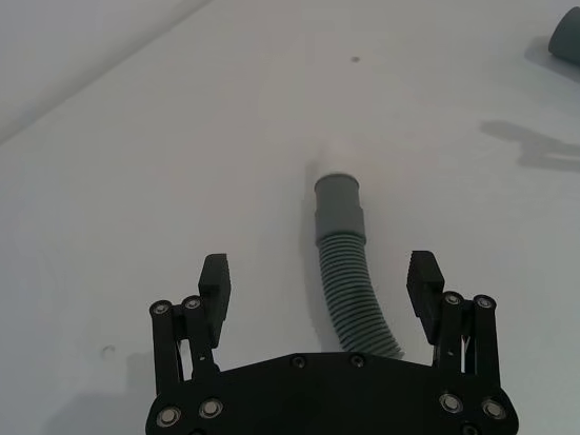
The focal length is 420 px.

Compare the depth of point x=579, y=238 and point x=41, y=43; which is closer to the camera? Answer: point x=579, y=238
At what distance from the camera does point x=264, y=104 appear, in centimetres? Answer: 26.4
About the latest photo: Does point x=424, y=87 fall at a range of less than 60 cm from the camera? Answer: yep
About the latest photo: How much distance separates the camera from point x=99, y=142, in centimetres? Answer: 26.6
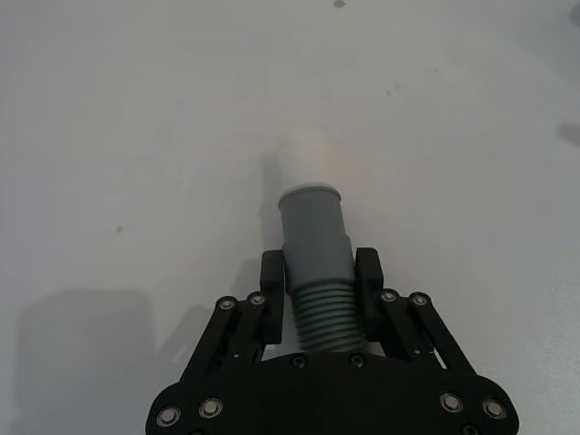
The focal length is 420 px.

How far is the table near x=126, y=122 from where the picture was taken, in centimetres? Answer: 19.6
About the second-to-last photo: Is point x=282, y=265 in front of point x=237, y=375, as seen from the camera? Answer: nope
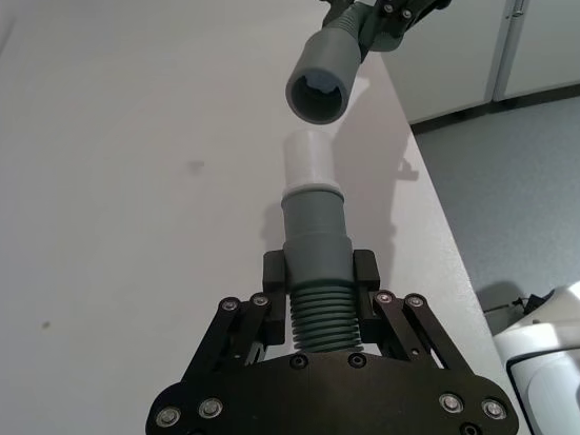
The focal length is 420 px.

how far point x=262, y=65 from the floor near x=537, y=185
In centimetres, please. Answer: 98.8
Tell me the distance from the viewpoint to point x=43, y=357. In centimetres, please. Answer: 27.9
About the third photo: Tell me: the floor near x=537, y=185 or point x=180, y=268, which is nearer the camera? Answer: point x=180, y=268
